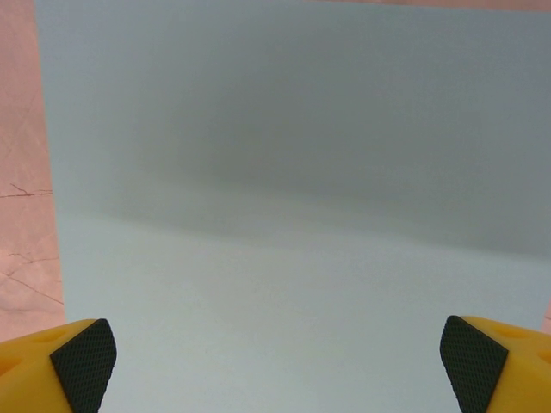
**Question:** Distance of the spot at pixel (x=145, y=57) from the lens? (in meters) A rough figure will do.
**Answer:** 0.11 m

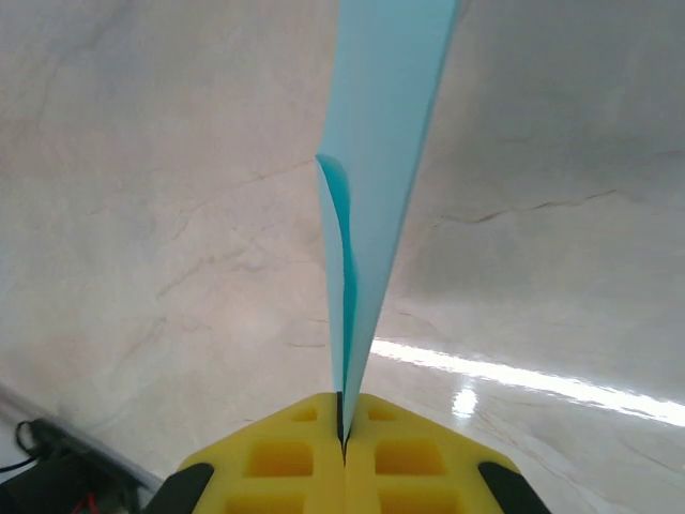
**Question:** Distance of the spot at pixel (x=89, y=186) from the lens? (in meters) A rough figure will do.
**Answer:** 0.34 m

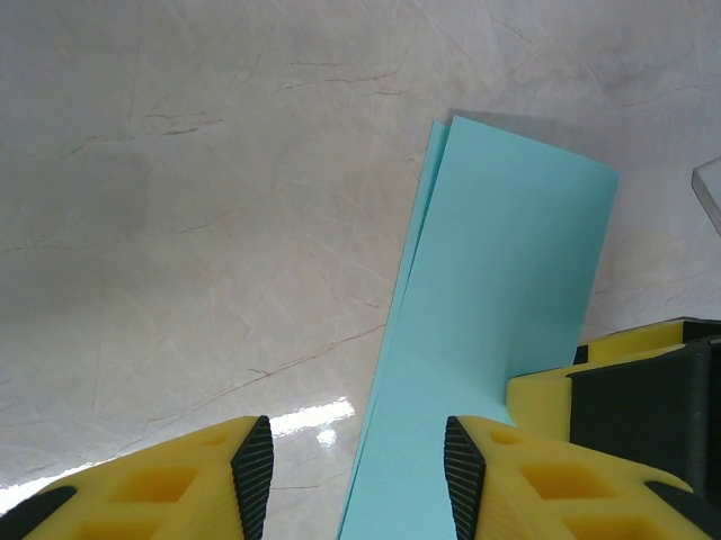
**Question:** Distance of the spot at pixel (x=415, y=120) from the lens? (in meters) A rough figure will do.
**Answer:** 0.16 m

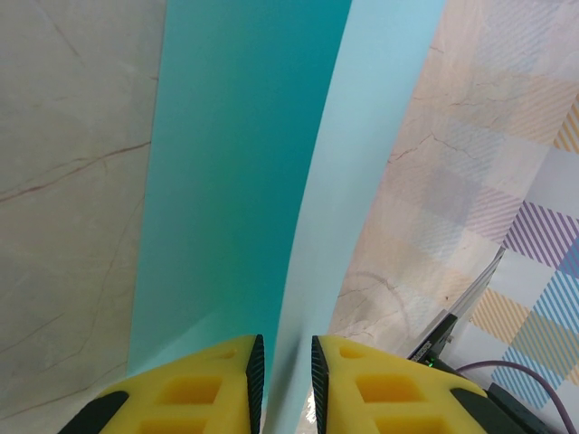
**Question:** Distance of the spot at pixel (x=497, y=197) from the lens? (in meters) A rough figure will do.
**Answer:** 0.34 m

